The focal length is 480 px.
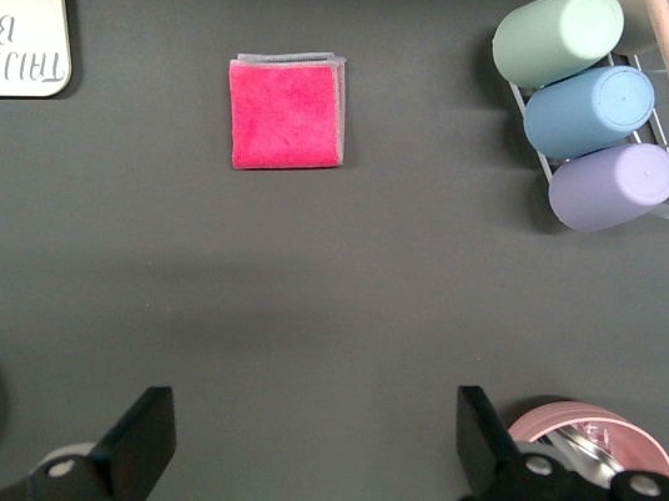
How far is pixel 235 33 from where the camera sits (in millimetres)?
513

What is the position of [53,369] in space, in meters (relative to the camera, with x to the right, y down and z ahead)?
(-0.356, 0.150, 0.614)

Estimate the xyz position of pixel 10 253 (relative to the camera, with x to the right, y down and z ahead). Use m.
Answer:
(-0.390, 0.003, 0.580)

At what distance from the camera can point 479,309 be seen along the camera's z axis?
0.578m

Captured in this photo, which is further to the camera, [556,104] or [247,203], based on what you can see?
[247,203]

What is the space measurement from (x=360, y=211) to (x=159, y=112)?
252 millimetres

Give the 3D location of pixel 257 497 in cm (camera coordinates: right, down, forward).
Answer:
(-10.1, 32.6, 64.5)

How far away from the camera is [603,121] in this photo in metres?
0.374

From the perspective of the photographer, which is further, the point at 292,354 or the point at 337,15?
the point at 292,354

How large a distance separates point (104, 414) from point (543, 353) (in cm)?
55.8

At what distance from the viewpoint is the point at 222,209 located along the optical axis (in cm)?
55.9

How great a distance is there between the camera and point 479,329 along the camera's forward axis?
0.584 meters

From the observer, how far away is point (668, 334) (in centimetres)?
58.0

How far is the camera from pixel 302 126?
1.689 feet

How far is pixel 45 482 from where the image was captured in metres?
0.106

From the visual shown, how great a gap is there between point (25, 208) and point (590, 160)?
609mm

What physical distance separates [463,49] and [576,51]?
0.164 meters

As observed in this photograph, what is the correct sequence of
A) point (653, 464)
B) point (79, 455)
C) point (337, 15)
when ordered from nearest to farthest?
point (79, 455) < point (337, 15) < point (653, 464)

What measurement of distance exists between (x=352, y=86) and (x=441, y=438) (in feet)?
1.459

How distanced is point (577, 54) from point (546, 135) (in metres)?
0.084

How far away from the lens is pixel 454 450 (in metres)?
0.622

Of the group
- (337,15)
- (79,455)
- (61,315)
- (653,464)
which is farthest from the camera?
(61,315)
